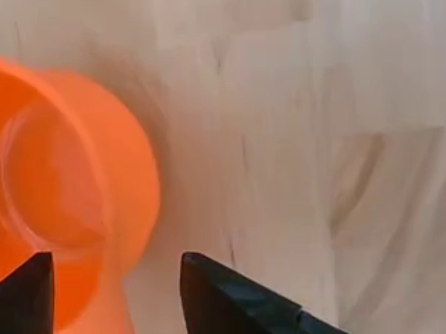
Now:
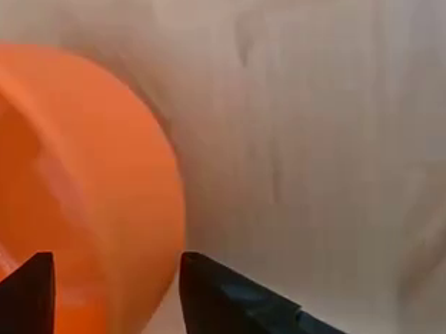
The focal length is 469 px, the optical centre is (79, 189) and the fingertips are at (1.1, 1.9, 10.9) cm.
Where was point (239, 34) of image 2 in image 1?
[215, 53]
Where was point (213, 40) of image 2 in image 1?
[197, 57]
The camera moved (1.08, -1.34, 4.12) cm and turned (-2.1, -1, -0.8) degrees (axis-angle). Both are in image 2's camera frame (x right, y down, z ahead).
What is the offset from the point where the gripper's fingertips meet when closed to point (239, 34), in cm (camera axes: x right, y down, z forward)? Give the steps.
In image 1: (215, 53)
Lens distortion: small
With the camera's turn undone = (215, 53) rotated by (2.1, 1, 0.8) degrees = (228, 35)
Shift in x = 228 - 239 = -11 px
Pixels from centre = 228 - 79 = 149 px
Depth = (focal length * move right - pixels from centre * move ahead) / shift = (469 * 1.08 - 149 * 4.12) / (-11) = (506.52 - 613.88) / (-11) = -107.36 / (-11) = 9.8 cm
Right of the camera = (x - centre x) * depth / focal length = (239 - 79) * 9.8 / 469 = 3.3 cm
Down from the camera = (y - centre y) * depth / focal length = (34 - 189) * 9.8 / 469 = -3.2 cm
From the fingertips = (right, down, depth) - fingertips = (3.3, -3.2, 9.8) - (1.1, 1.9, 10.9) = (2.2, -5.1, -1.1) cm
If I closed now, would that point be between the fingertips? no
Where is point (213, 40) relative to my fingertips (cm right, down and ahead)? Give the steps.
In image 1: (197, 57)
Lens distortion: small
With the camera's turn undone = (197, 57) rotated by (2.1, 1, 0.8) degrees = (209, 39)
Shift in x = 209 - 213 = -4 px, too small to triangulate
Depth: about 10.2 cm
Right of the camera = (x - centre x) * depth / focal length = (213 - 79) * 10.2 / 469 = 2.9 cm
Down from the camera = (y - centre y) * depth / focal length = (40 - 189) * 10.2 / 469 = -3.2 cm
From the fingertips = (right, down, depth) - fingertips = (2.9, -3.2, 10.2) - (1.1, 1.9, 10.9) = (1.8, -5.1, -0.7) cm
If I closed now, would that point be between the fingertips? no
